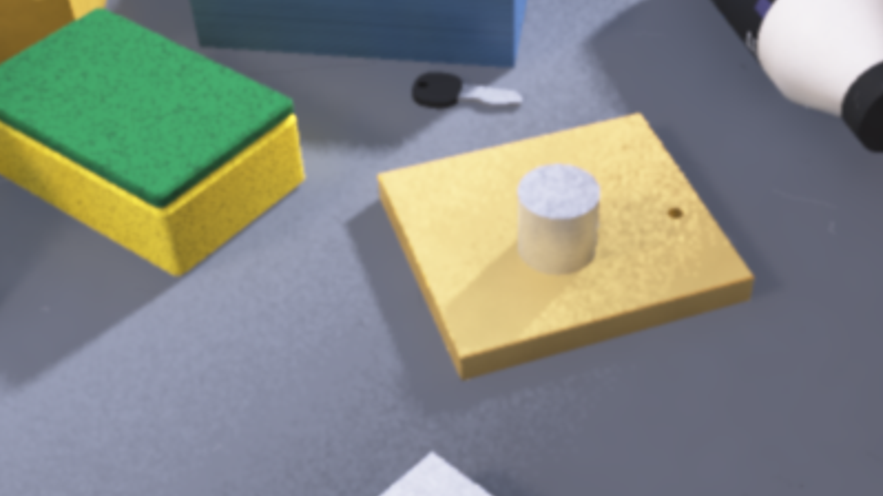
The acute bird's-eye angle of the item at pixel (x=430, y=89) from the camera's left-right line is 15°.
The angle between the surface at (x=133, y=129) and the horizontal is 0°.
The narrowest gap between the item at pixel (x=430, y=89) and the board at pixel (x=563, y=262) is 3.0cm.
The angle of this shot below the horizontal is 44°.
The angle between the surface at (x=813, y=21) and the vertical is 42°.
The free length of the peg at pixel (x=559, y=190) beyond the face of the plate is 2.4cm.
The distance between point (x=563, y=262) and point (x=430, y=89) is 11.5cm.
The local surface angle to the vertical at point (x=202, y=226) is 0°.
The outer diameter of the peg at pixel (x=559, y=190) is 2.5cm.
